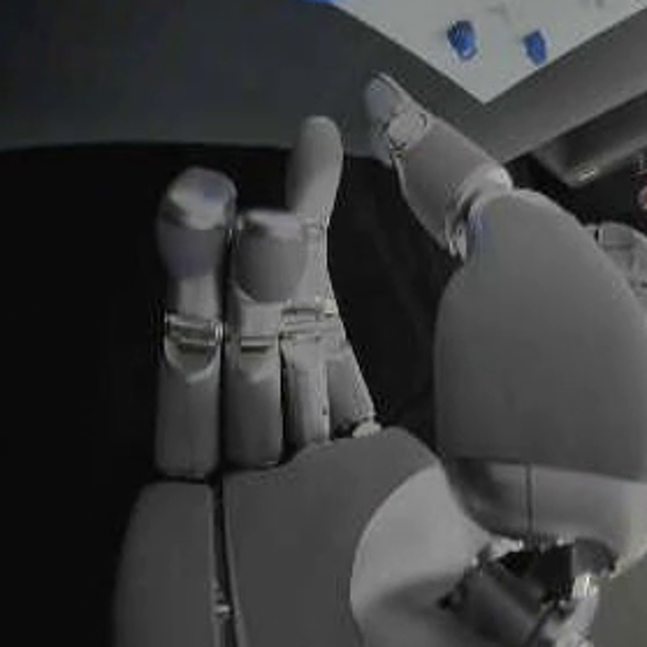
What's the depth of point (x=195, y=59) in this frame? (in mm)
About 166 millimetres
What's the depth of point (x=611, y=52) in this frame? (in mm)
About 219 millimetres
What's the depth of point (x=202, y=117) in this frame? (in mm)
About 227 millimetres
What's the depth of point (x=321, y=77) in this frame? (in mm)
About 222 millimetres
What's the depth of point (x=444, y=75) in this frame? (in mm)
About 249 millimetres
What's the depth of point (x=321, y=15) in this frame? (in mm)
About 157 millimetres
